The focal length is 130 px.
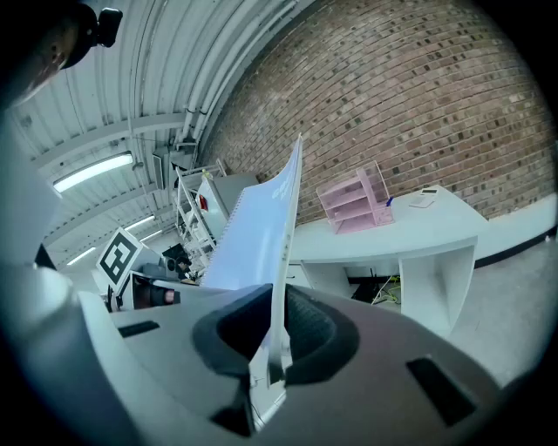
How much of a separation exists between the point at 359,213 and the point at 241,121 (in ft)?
4.964

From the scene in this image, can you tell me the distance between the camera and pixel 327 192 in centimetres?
67.3

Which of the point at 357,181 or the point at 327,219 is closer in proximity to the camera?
the point at 357,181

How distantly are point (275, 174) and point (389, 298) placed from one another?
1493mm

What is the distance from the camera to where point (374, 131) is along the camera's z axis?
0.643 m

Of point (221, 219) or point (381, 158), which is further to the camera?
point (221, 219)

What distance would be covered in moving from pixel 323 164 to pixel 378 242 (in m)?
0.740

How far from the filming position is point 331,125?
795 mm

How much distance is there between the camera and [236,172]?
1.657 m

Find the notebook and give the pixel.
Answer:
(262, 231)

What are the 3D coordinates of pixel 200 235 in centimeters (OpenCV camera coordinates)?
(-114.4, 22.2, 178.2)

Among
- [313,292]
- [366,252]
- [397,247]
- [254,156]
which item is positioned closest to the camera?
[313,292]

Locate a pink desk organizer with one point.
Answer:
[353,201]

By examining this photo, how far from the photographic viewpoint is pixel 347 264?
3.498 feet

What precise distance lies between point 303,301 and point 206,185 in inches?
46.93

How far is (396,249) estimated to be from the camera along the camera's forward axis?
362 millimetres

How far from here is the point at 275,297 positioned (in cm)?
9.8

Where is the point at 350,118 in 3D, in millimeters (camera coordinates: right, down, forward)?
(495, -695, 697)

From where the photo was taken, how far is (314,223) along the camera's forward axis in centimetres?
116.3
